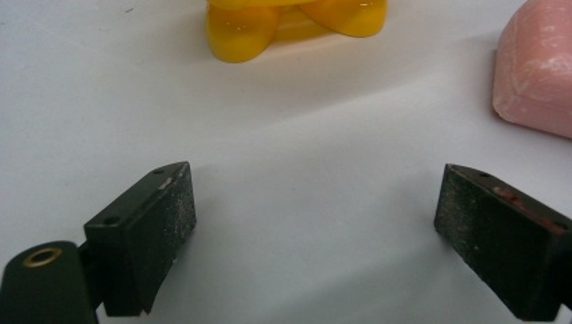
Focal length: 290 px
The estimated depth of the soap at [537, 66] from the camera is 9.7 cm.
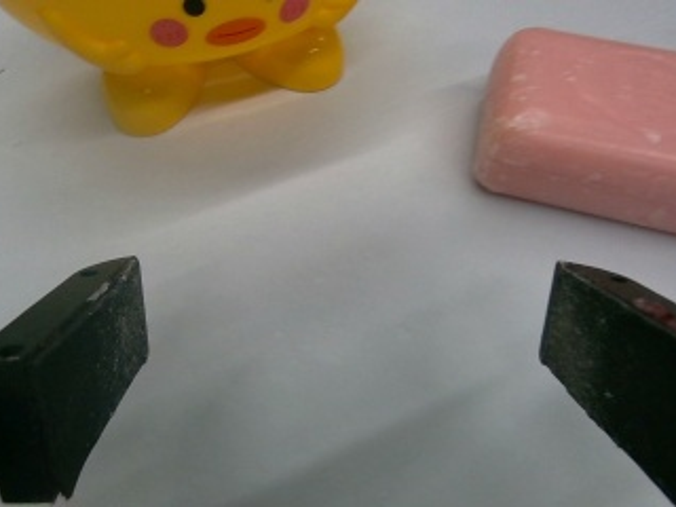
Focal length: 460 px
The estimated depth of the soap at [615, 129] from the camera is 12.8 cm.
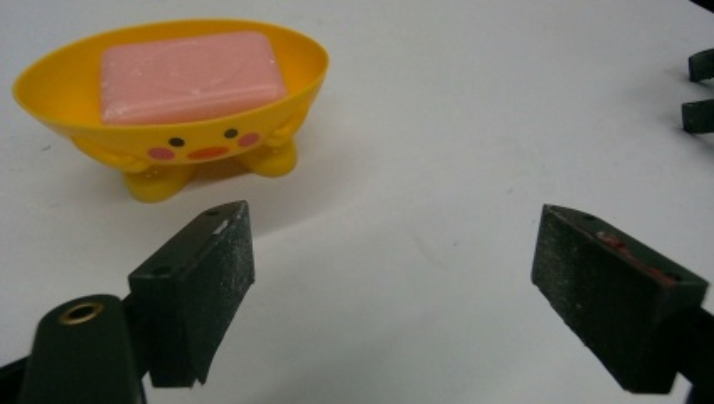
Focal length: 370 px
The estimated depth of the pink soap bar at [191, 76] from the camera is 15.7 cm.
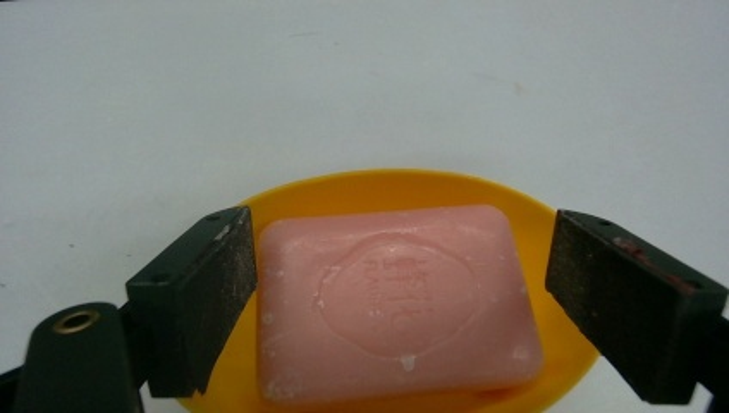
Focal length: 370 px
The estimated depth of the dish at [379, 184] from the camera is 11.8 cm.
